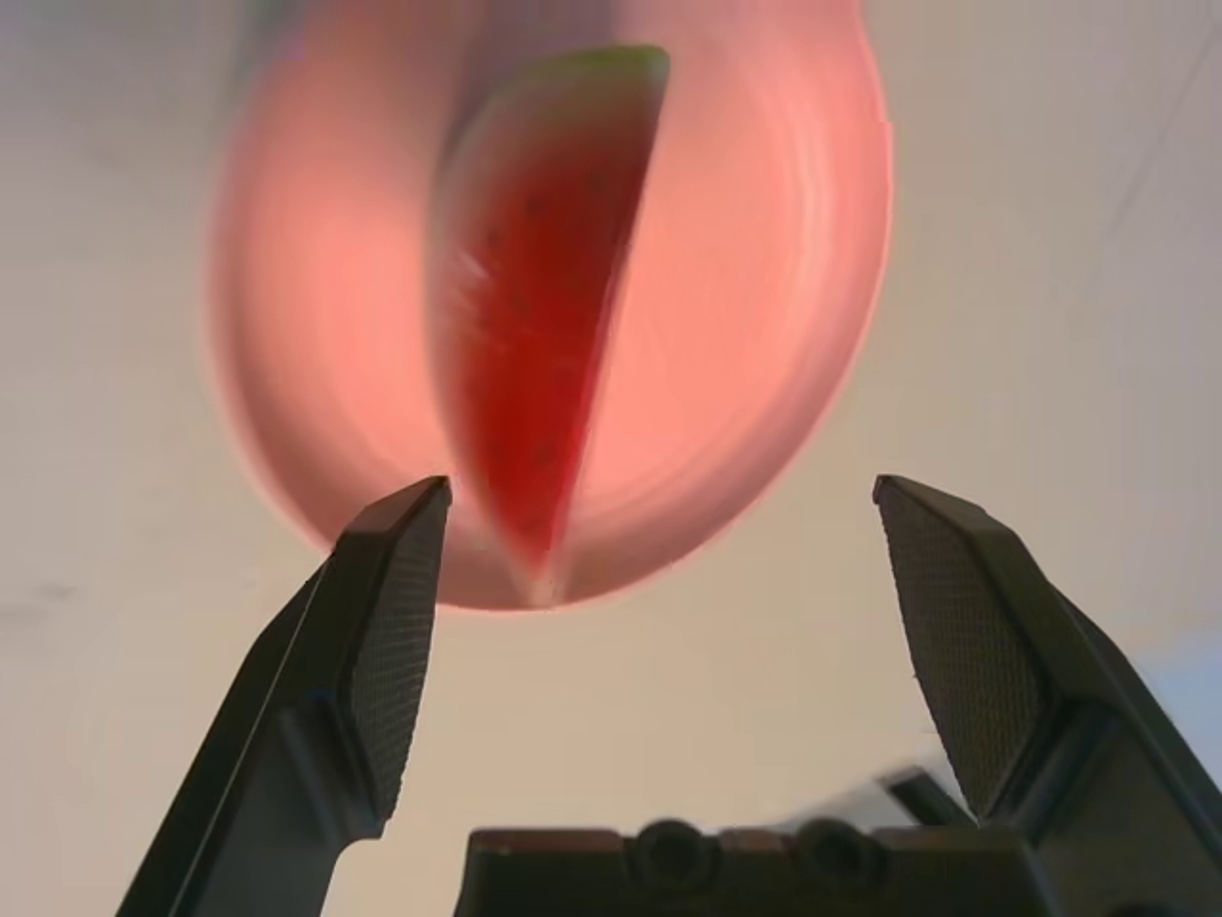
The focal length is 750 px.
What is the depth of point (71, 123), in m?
0.151
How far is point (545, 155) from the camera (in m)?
0.192
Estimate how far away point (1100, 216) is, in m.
0.298
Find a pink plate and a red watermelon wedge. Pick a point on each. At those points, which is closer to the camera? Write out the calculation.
Pink plate: pixel (762, 247), depth: about 23.6 cm
Red watermelon wedge: pixel (545, 287), depth: about 21.0 cm
Comparison: 21.0 < 23.6
Closer to the camera: red watermelon wedge
